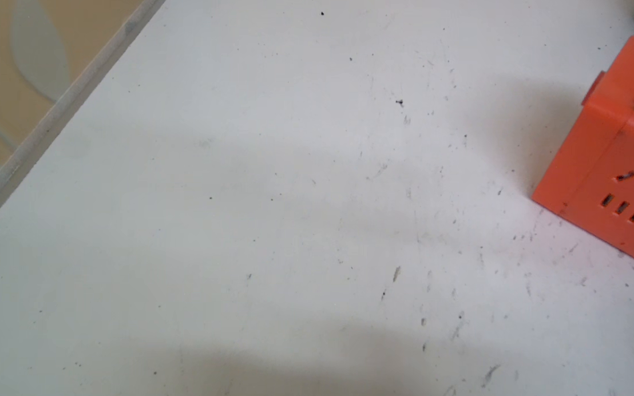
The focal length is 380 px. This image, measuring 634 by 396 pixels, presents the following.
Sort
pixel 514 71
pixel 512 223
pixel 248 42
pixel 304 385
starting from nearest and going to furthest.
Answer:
pixel 304 385 < pixel 512 223 < pixel 514 71 < pixel 248 42

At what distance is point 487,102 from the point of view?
0.240 m

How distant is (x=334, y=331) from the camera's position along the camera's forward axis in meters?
0.158

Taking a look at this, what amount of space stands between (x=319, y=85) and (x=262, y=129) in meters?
0.051

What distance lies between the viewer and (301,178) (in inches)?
8.36

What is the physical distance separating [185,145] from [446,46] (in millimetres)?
190

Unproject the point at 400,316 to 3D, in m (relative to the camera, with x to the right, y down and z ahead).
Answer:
(0.037, 0.048, 0.160)

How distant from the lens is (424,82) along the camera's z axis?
0.841 ft

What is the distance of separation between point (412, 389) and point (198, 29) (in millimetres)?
282

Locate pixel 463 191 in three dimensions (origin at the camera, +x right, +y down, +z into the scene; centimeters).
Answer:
(7.8, -0.2, 19.9)

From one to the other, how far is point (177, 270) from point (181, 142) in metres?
0.083

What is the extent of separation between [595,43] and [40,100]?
0.403m

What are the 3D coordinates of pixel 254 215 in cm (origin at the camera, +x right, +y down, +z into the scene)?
(-3.1, 0.9, 19.9)

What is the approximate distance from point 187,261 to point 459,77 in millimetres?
201

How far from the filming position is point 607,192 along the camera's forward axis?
0.159 meters

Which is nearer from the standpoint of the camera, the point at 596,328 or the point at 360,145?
the point at 596,328

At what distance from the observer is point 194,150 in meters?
0.231

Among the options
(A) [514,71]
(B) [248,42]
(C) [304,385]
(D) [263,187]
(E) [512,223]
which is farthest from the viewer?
(B) [248,42]

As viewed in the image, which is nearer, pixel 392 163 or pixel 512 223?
pixel 512 223

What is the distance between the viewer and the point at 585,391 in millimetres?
135

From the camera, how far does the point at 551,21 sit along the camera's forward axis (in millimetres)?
293

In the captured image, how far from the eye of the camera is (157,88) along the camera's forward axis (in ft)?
0.885

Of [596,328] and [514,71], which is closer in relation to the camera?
[596,328]
